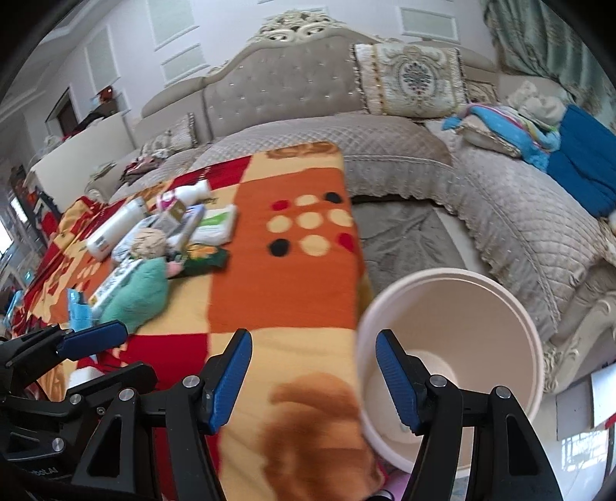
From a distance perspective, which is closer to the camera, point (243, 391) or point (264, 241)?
point (243, 391)

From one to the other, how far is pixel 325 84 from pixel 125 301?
5.049 feet

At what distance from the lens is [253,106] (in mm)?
1279

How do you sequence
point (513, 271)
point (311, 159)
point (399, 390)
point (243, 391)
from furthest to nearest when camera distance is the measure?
point (513, 271) → point (311, 159) → point (243, 391) → point (399, 390)

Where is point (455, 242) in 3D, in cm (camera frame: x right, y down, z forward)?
(63.5, -13.4, 89.3)

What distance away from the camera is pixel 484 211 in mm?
672

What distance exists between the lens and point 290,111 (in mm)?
1279

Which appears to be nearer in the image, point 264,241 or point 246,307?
point 246,307

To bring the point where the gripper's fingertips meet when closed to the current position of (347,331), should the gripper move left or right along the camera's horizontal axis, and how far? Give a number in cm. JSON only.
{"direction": "right", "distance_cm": 3.0}

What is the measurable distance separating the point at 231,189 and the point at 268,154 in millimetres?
171

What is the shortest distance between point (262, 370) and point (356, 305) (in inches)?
4.07

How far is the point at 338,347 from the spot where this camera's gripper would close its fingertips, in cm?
6.4

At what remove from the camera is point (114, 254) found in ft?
0.91

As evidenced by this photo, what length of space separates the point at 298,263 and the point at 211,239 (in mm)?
127

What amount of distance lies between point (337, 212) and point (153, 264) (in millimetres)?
238

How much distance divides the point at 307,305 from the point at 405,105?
140.5 centimetres

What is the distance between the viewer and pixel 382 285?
82.5cm

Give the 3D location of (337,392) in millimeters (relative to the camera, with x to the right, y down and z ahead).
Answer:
(20, 87, 158)

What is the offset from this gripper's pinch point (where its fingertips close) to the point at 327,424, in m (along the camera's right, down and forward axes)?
(0.011, 0.068, 0.012)

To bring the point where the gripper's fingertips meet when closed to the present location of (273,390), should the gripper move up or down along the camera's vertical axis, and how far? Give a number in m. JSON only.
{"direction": "down", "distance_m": 0.053}

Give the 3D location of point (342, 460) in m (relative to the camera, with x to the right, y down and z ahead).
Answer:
(0.022, 0.125, 0.122)

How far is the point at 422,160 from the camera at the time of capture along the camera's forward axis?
0.90 m

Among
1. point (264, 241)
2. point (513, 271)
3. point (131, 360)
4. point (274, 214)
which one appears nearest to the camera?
point (131, 360)

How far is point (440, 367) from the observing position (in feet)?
1.33

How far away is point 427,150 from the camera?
87.4cm

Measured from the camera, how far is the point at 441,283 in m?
0.29
